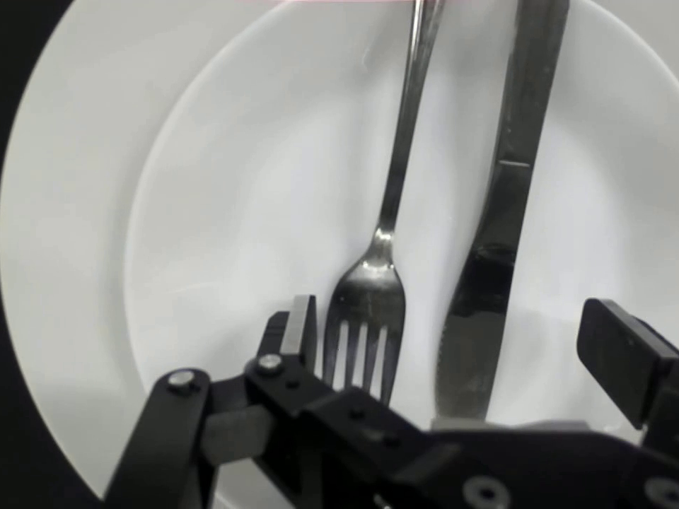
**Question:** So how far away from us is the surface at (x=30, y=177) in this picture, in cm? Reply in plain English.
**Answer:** It's about 13.9 centimetres away.

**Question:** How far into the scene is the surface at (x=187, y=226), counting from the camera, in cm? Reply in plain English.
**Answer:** 15.3 centimetres from the camera.

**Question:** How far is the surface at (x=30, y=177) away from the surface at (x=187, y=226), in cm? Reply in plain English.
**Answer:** That's roughly 4.4 centimetres.

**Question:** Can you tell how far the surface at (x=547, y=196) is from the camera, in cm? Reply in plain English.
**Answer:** Approximately 16.7 centimetres.

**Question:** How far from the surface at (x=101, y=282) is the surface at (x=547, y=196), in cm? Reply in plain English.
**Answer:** About 14.8 centimetres apart.

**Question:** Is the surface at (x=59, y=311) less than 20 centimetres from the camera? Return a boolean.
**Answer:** True

